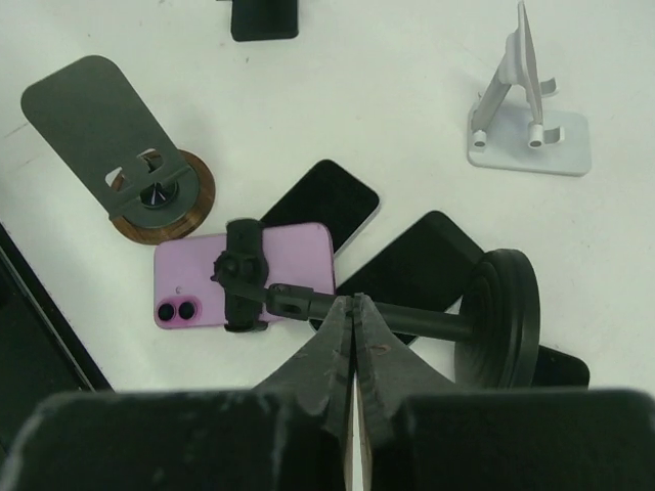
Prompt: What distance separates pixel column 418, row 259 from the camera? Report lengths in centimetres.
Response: roughly 35.7 centimeters

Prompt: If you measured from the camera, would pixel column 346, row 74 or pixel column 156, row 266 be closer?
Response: pixel column 156, row 266

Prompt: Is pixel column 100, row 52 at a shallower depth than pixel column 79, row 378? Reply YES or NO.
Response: NO

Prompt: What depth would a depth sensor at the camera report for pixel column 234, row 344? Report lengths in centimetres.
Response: roughly 35.1 centimeters

